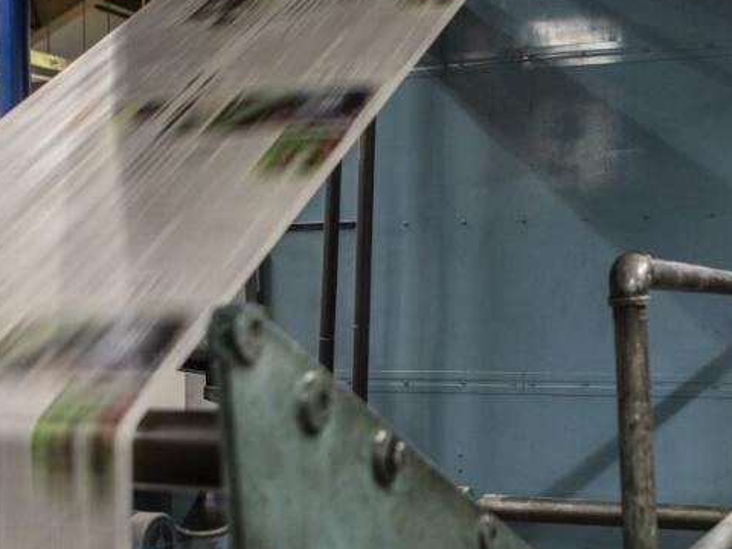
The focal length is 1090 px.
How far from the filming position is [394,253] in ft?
11.3

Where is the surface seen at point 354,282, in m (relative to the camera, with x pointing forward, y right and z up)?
(3.44, -0.03, -0.03)

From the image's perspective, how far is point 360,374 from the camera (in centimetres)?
327

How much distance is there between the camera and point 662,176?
3092 millimetres

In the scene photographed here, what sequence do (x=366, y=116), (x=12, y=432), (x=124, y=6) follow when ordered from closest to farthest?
(x=12, y=432)
(x=366, y=116)
(x=124, y=6)

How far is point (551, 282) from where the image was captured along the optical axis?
3.23 meters

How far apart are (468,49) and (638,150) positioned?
2.06 feet

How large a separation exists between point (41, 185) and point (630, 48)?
7.26ft

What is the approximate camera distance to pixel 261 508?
706 mm

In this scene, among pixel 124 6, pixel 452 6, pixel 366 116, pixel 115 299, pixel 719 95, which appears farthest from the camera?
pixel 124 6

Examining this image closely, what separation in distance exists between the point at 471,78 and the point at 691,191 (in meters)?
0.77

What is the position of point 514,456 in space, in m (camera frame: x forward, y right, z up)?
(3.23, 0.45, -0.55)

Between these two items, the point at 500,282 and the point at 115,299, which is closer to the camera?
the point at 115,299

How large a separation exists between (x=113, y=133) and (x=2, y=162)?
14 centimetres

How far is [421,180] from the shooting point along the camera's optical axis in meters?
3.43

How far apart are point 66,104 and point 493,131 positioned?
1.88 meters

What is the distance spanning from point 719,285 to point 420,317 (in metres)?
1.72

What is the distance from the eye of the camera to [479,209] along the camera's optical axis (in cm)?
333

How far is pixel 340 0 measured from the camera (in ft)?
5.75

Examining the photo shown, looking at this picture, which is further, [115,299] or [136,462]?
[115,299]

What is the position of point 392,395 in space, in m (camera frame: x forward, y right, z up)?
(3.41, 0.09, -0.38)

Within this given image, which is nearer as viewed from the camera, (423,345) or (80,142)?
(80,142)

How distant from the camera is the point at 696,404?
3.01m
